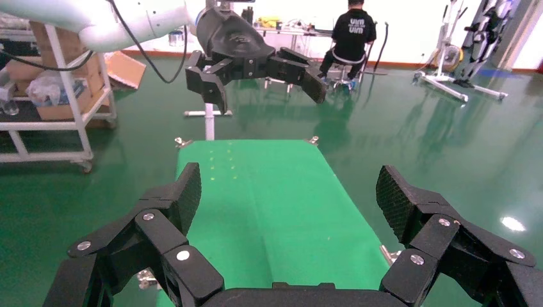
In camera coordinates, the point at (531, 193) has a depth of 88 inches.
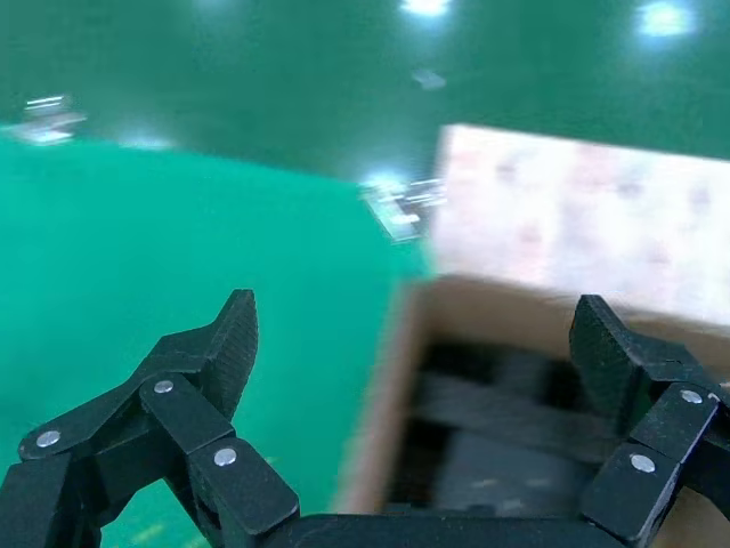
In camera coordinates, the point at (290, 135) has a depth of 25 inches.
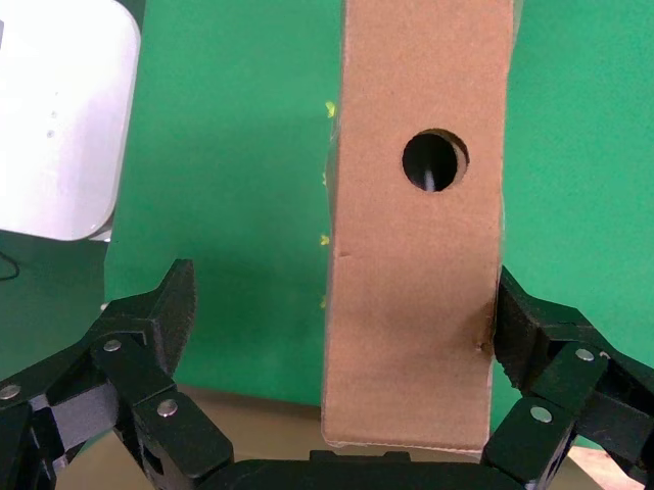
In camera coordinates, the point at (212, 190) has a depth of 14 inches.
